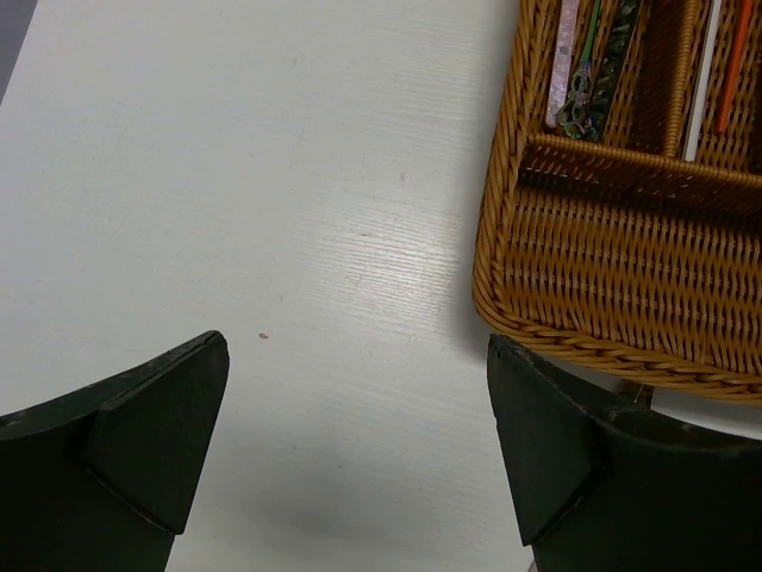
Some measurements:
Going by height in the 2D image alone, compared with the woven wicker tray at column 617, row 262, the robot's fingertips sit lower.
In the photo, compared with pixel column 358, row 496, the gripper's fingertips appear higher.
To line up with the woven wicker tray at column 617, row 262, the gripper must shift right.
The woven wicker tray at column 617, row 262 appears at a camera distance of 32.2 centimetres.
